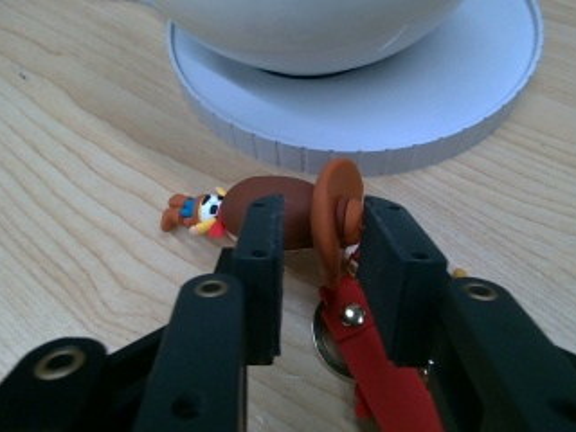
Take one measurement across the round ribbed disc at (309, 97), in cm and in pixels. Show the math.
Real size ≈ 13.5 cm
Opposite edges: (192, 107), (527, 79)
Size in pixels = √((527 - 192)² + (107 - 79)²) = 336 px
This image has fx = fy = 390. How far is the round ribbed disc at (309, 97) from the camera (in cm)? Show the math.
Distance from the camera = focal length · real size / size in pixels = 390 · 13.5 / 336 = 15.7 cm
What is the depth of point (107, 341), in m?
0.127
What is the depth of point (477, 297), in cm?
6.8
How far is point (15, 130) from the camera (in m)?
0.175
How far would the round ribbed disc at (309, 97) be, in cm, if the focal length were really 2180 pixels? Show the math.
Distance from the camera = focal length · real size / size in pixels = 2180 · 13.5 / 336 = 87.6 cm
